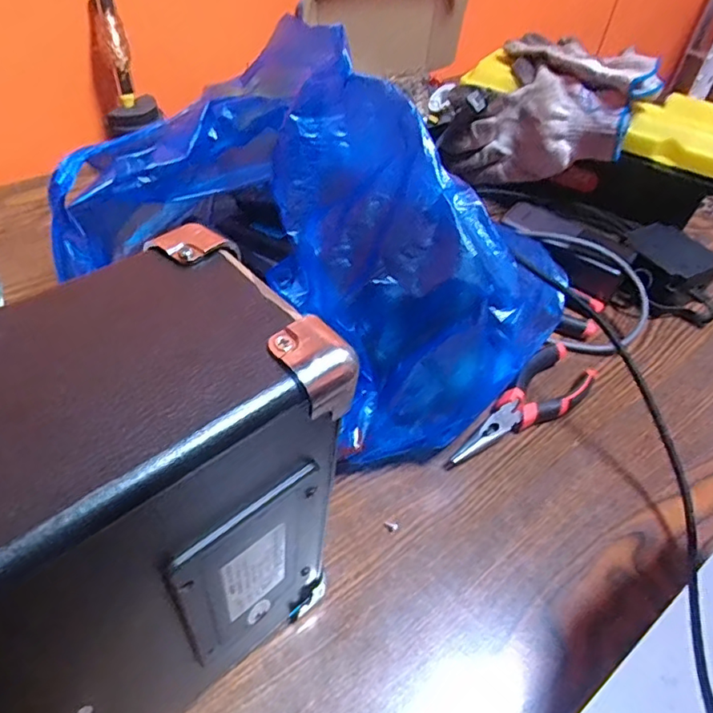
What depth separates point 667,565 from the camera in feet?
1.203

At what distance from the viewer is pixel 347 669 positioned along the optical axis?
12.43 inches

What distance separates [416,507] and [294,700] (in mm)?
139

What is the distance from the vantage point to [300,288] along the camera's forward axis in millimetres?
388

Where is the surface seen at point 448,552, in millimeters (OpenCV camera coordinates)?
(60, 129, 367)

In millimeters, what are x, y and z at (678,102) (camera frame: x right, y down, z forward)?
(294, -232, 510)

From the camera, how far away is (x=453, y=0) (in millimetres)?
714

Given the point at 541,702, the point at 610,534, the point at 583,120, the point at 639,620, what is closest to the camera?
the point at 541,702

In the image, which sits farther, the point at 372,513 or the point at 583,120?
the point at 583,120

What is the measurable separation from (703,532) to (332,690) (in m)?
0.280

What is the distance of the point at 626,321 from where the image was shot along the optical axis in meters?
0.520

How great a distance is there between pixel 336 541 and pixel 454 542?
78 mm

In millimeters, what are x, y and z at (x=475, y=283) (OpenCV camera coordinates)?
(72, -44, 339)

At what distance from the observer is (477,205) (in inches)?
14.61

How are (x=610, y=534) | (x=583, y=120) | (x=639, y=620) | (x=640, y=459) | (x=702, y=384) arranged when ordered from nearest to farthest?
1. (x=639, y=620)
2. (x=610, y=534)
3. (x=640, y=459)
4. (x=702, y=384)
5. (x=583, y=120)

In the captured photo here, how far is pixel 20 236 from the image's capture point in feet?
1.767

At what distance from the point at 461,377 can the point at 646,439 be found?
17.6 centimetres

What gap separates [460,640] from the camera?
1.083 ft

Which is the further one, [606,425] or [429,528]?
[606,425]

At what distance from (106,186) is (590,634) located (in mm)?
442

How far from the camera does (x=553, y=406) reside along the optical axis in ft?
1.442

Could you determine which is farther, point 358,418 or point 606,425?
point 606,425

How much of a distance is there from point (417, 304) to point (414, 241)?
4.0 centimetres
